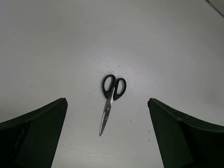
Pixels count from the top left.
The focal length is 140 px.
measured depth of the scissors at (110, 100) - 35.1 centimetres.
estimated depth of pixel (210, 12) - 48.3 centimetres.
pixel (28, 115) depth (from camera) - 9.5 centimetres.
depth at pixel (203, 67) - 47.3 centimetres.
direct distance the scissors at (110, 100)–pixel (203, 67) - 35.8 centimetres.
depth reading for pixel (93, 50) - 33.6 centimetres.
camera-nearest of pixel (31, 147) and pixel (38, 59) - Pixel (31, 147).
